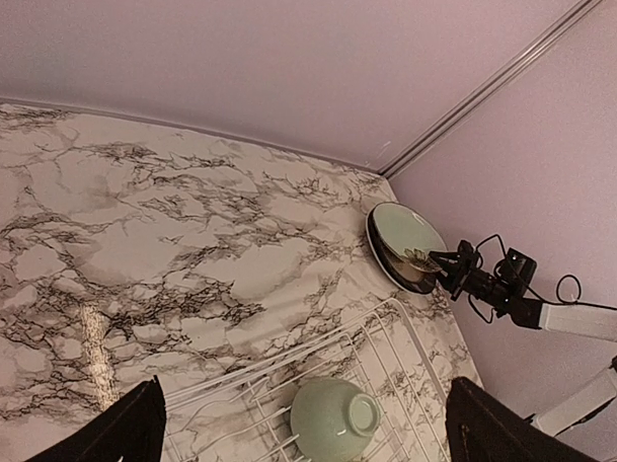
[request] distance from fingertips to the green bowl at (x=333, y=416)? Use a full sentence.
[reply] The Euclidean distance from the gripper fingertips to the green bowl at (x=333, y=416) is 286 millimetres.
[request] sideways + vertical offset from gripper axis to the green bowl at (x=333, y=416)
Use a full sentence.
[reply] The sideways and vertical offset from the gripper's axis to the green bowl at (x=333, y=416) is 34 millimetres right and 239 millimetres down.
